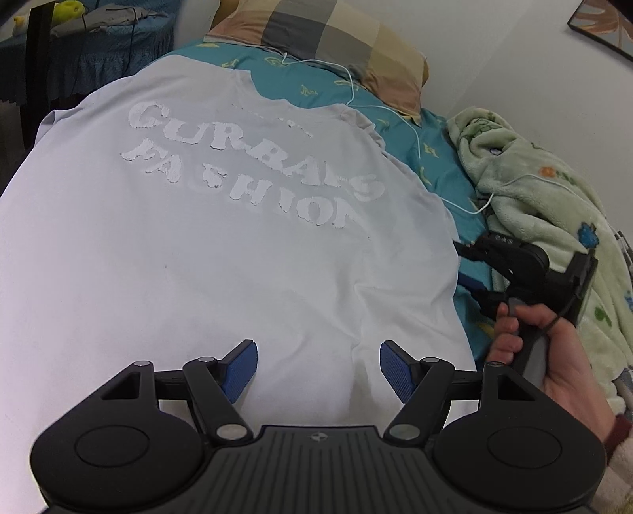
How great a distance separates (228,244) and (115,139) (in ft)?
0.641

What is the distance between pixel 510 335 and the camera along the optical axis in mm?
249

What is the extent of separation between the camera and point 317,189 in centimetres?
32.0

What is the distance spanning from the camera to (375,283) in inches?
10.31

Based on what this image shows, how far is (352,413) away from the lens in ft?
0.601

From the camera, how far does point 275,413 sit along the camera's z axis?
170 millimetres

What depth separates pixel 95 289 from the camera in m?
0.168

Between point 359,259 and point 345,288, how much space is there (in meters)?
0.043

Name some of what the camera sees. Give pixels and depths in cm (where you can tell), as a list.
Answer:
- teal bed sheet (431,146): 70.7 cm
- checked pillow (328,43): 70.0 cm
- fluffy green blanket (554,206): 38.6 cm
- white cable (395,110)
- pale grey T-shirt (222,253): 23.5 cm

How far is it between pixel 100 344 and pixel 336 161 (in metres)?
0.331

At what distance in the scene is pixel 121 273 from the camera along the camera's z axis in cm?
18.3

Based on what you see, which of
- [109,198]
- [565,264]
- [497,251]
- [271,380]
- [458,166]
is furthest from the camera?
[458,166]

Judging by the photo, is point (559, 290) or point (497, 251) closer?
point (559, 290)

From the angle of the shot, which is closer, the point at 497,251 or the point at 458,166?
the point at 497,251

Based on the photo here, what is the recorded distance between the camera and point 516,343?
0.236 m

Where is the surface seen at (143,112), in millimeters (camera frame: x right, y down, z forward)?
(-220, -207, 279)

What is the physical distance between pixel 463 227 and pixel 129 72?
100.8 centimetres

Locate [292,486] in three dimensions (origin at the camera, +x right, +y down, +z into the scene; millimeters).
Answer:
(-5, 37, 43)
